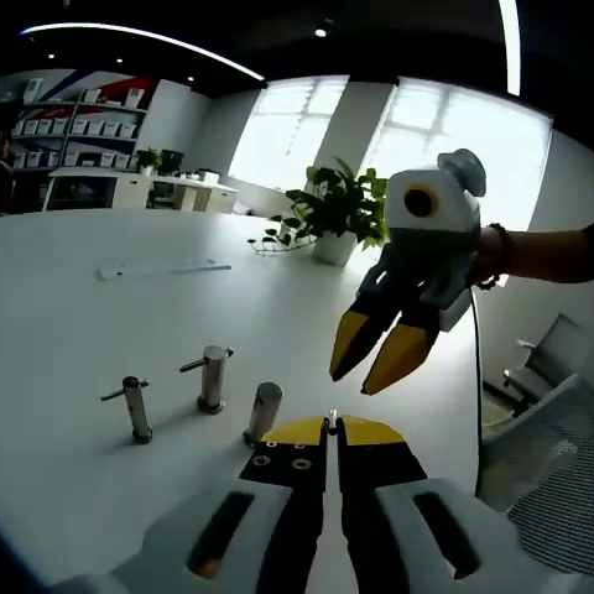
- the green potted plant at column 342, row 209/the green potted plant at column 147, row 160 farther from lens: the green potted plant at column 147, row 160
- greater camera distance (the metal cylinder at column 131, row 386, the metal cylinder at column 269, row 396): the metal cylinder at column 269, row 396
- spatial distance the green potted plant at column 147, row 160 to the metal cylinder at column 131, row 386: 3331 millimetres
